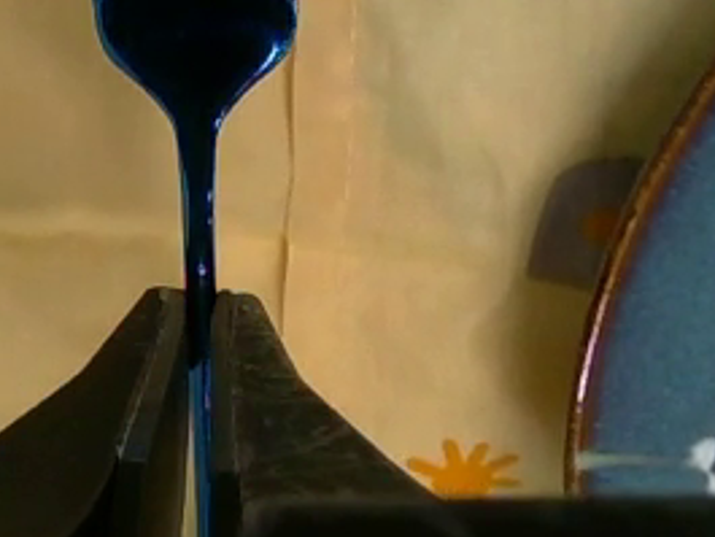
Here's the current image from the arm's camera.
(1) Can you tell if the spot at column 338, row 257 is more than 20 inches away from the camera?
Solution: no
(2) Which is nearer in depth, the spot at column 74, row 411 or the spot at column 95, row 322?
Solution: the spot at column 74, row 411
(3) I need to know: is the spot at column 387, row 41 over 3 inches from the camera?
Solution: yes
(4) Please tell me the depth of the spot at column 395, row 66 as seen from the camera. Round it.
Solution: 6 inches
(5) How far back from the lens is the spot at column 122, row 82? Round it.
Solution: 6 inches
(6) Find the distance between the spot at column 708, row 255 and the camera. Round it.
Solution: 6 inches
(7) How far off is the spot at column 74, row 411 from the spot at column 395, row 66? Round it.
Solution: 3 inches
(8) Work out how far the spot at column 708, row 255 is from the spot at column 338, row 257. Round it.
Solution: 2 inches
